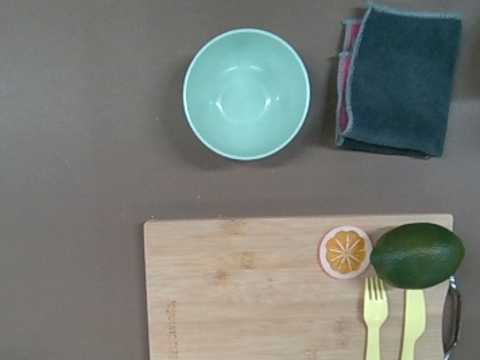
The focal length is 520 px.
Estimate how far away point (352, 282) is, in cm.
56.2
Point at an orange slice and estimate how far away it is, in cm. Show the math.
Pixel: (347, 246)
Endpoints: (345, 225), (345, 278)
Span in the image = 278 - 225 = 53 px
True span ≈ 5.6 cm
Distance = focal length * true span / span in the image = 520 * 5.6 / 53 = 54.9 cm
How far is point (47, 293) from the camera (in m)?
0.585
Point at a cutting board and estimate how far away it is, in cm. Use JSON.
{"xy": [256, 337], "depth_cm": 57.7}
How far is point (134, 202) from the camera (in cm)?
56.4
